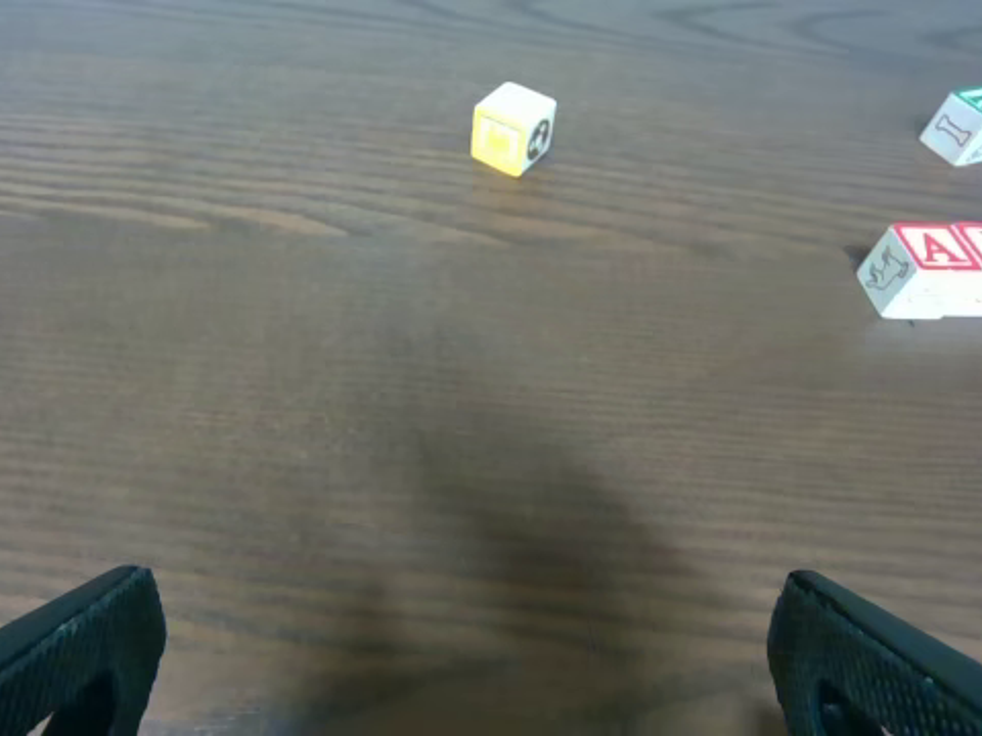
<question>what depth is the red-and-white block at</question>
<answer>~10.9 inches</answer>
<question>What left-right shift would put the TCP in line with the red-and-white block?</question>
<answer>Right: 8.0 inches</answer>
